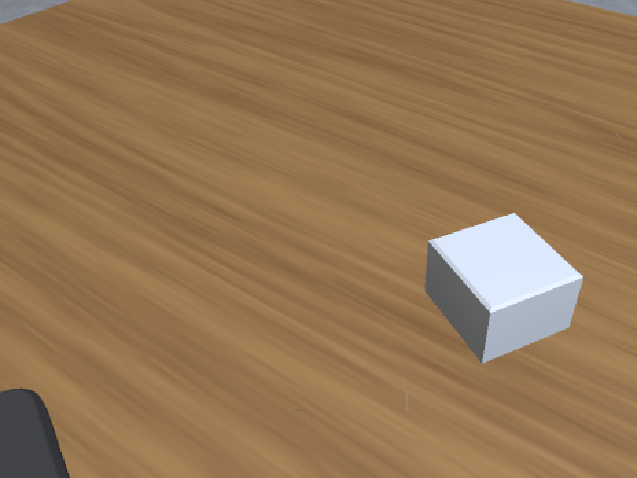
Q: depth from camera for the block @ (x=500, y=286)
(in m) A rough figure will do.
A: 0.19 meters
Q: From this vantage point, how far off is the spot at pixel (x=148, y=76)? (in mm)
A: 371 millimeters
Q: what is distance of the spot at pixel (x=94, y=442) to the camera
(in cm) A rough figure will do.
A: 19 centimeters
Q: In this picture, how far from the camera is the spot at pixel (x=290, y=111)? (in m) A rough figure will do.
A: 0.33 meters
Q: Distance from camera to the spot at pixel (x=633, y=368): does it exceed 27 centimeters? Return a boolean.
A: false
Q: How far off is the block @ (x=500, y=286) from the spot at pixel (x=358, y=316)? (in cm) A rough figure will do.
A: 5 centimeters
